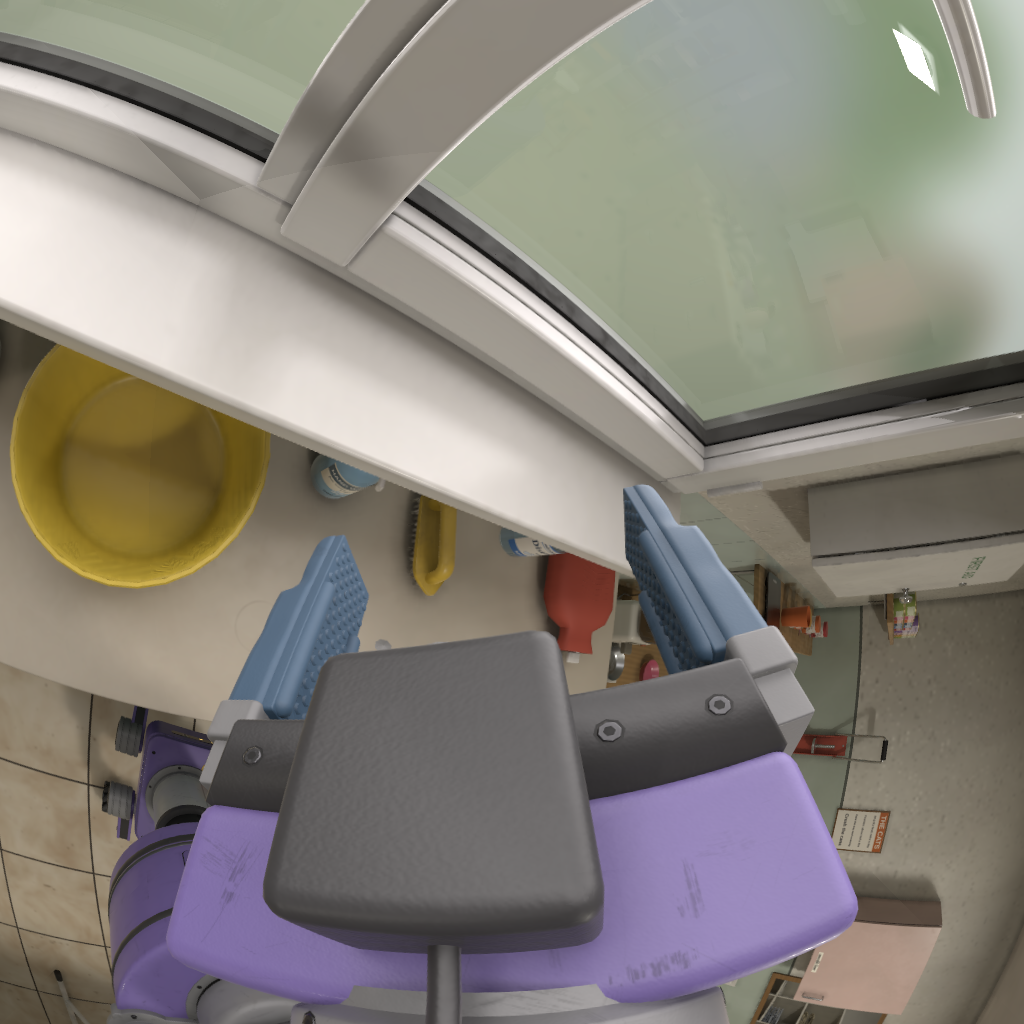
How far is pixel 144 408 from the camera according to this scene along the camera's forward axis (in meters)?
0.460

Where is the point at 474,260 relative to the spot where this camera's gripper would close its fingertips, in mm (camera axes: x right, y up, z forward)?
(-20, 205, 161)

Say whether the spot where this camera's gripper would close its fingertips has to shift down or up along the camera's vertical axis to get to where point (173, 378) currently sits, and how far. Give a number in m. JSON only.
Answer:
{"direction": "up", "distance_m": 0.104}

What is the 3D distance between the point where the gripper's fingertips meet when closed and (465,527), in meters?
0.659

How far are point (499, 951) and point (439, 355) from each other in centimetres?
43.1

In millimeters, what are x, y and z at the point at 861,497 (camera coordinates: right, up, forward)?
(619, 26, 656)

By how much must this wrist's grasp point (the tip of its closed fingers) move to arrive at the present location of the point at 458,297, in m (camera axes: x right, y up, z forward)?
(-0.033, 0.177, 0.172)

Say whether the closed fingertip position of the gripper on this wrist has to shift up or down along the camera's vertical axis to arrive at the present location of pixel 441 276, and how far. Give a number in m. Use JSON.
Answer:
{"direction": "up", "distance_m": 0.186}

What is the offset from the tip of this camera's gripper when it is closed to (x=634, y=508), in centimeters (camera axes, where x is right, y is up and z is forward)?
(4.6, 1.3, -2.0)

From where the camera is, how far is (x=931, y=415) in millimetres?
344

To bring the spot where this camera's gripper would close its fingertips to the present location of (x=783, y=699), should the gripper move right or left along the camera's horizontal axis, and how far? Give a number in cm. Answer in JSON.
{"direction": "right", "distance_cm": 5.8}

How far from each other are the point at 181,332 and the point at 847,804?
2.624 metres

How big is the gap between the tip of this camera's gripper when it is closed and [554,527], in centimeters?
33.8

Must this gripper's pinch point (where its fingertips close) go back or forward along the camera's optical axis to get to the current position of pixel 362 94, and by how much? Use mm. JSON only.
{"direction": "forward", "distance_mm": 24}

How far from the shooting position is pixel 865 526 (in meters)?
0.638

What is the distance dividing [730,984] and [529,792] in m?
3.031

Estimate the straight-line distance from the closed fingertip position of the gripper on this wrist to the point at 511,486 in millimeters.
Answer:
300

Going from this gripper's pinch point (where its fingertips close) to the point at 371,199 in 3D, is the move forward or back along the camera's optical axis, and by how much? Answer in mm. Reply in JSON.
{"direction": "forward", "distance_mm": 84}

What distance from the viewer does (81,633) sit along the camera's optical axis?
0.376m

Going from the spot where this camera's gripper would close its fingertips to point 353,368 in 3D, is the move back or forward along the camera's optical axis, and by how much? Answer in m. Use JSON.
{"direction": "forward", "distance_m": 0.192}
